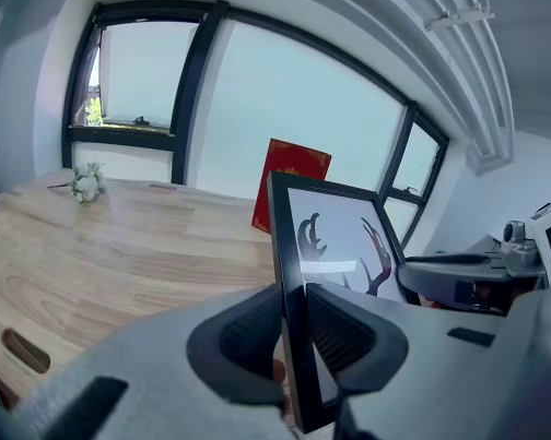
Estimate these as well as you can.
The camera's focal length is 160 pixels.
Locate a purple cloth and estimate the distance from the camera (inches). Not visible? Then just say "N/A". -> N/A
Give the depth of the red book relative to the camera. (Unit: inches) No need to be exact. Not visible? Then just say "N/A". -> 15 in
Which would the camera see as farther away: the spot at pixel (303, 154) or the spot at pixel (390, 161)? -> the spot at pixel (390, 161)
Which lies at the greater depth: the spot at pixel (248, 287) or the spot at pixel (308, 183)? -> the spot at pixel (248, 287)
